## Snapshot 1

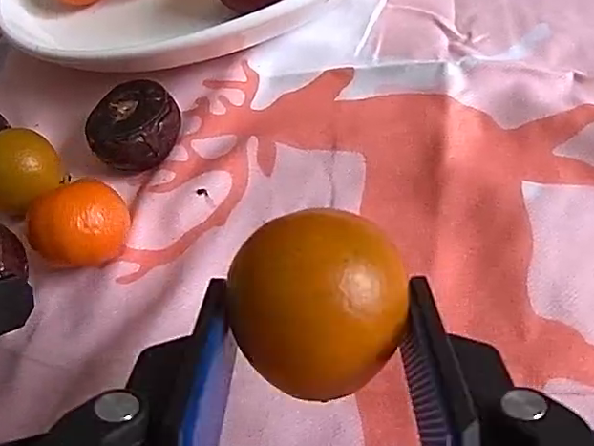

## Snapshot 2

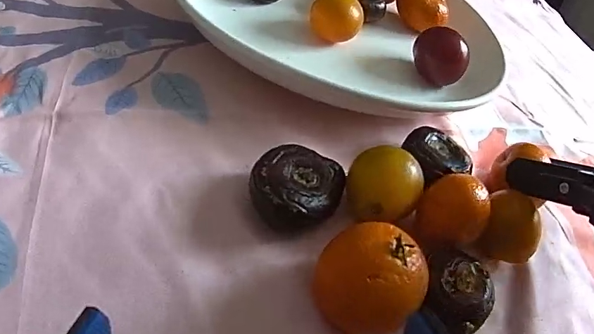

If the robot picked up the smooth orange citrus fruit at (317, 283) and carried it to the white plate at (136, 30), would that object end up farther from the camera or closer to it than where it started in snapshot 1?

farther

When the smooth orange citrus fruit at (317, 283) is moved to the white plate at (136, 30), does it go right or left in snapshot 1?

left

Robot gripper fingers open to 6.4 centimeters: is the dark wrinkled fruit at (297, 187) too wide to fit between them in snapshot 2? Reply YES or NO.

NO

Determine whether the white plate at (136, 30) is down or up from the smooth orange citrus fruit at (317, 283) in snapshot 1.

up

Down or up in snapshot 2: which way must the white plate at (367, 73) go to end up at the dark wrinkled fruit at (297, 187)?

down

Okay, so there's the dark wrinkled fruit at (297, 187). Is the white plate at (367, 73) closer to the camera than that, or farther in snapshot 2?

farther

